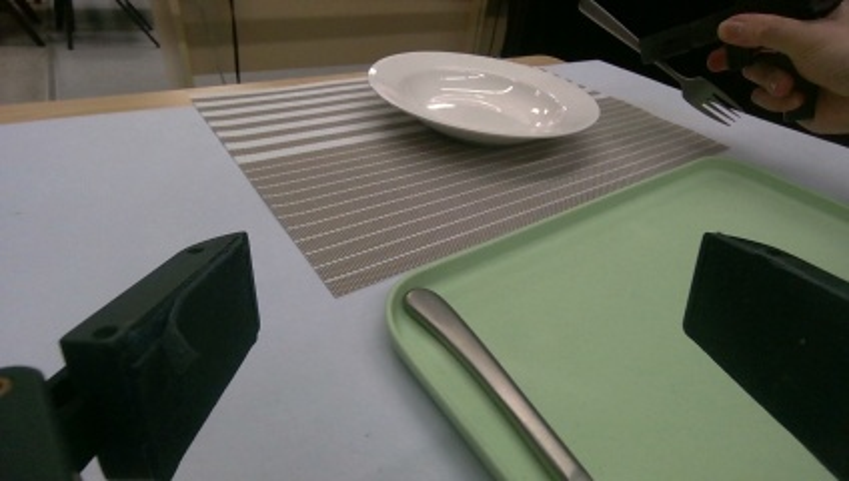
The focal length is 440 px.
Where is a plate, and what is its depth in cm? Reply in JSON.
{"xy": [491, 101], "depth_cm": 45.7}
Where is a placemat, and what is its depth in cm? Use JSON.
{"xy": [387, 195], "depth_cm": 30.3}
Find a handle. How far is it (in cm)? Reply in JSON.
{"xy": [431, 311], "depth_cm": 20.7}
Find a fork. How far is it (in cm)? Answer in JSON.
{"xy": [703, 95], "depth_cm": 40.2}
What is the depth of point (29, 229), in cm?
23.6
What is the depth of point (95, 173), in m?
0.28
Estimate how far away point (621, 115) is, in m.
0.50
